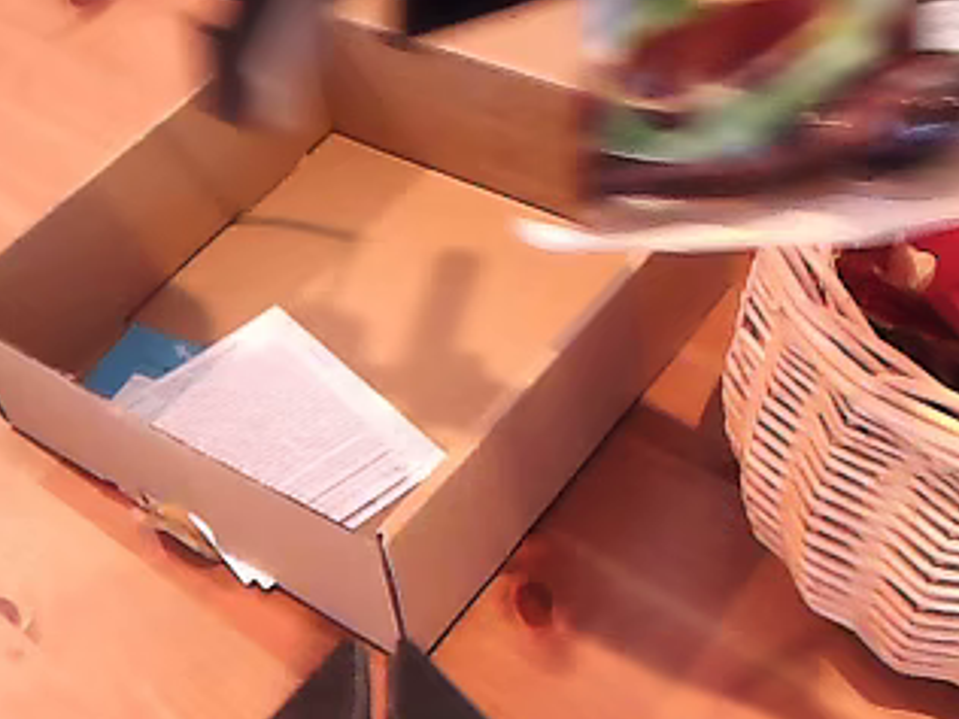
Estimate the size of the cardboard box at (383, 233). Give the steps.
True size ~ 21.0 cm
Opposite edges: (158, 512), (514, 73)
Apparent size = sqrt((514 - 158)**2 + (512 - 73)**2) = 565 px
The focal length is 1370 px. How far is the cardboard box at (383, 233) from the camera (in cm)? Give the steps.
Depth = focal length * true size / apparent size = 1370 * 21.0 / 565 = 50.9 cm
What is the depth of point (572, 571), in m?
0.436
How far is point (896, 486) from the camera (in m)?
0.331
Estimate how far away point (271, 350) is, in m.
0.513
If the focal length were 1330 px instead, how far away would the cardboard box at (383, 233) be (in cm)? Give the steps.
Depth = focal length * true size / apparent size = 1330 * 21.0 / 565 = 49.4 cm
